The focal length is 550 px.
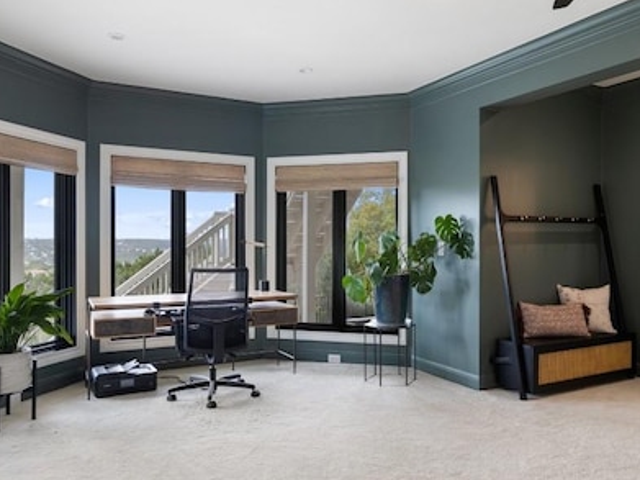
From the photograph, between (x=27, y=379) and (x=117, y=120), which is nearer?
(x=27, y=379)

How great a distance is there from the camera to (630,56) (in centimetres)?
321

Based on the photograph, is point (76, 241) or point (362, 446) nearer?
point (362, 446)

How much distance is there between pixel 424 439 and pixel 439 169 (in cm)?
245

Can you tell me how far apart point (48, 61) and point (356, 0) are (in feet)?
8.42

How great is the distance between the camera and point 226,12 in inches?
133

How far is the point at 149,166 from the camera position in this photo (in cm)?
502

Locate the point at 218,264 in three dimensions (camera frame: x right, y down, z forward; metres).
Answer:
(-1.00, 0.25, 5.47)

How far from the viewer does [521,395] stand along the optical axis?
407 centimetres

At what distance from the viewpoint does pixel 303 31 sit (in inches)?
145

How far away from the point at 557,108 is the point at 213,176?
3.19 metres

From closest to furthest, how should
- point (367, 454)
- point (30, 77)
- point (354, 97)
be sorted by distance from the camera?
point (367, 454) → point (30, 77) → point (354, 97)

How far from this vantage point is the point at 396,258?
4649mm

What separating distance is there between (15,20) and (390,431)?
3.48 metres

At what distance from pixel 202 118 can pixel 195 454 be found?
3.30m

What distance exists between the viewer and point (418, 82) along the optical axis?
481 cm

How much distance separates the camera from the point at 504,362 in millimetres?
4279

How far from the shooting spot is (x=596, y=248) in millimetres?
5020

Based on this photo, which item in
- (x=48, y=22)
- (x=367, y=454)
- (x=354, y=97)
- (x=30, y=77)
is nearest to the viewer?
(x=367, y=454)

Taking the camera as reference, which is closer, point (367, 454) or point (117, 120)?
point (367, 454)

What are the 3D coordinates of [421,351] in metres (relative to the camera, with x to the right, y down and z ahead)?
(0.94, 1.02, 4.98)

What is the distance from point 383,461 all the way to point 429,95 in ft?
10.7

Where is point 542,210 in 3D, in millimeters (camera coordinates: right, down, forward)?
(1949, -255, 4730)
